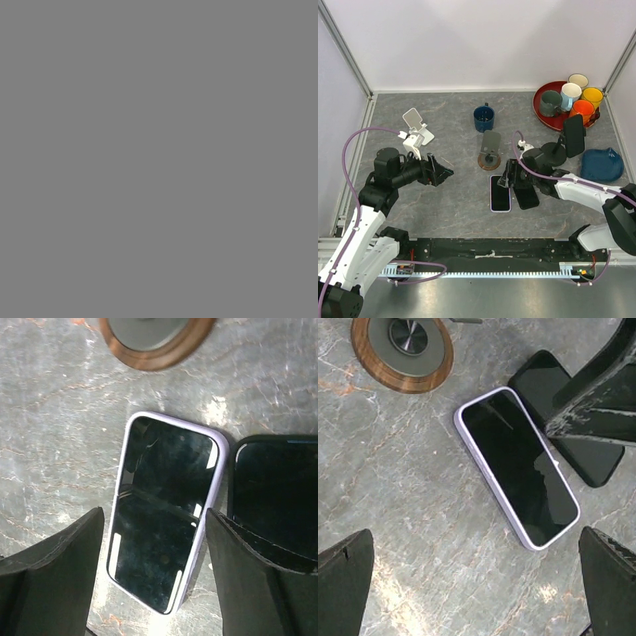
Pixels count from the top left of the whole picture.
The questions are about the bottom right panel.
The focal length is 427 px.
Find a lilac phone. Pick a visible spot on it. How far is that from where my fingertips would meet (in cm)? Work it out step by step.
Where the fingertips would meet: at (475, 535), depth ≈ 14.9 cm
Lilac phone: at (518, 468), depth ≈ 39.8 cm
Ahead = object depth - fingertip depth = 39.8 - 14.9 = 24.9 cm
Right of the fingertips ≈ 3.7 cm
Down from the fingertips ≈ -3.1 cm
Total distance = √(ahead² + right² + down²) = √(24.9² + 3.7² + (-3.1)²) = 25.4 cm
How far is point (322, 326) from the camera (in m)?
0.343
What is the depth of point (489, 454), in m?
0.385
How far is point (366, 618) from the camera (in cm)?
30.9
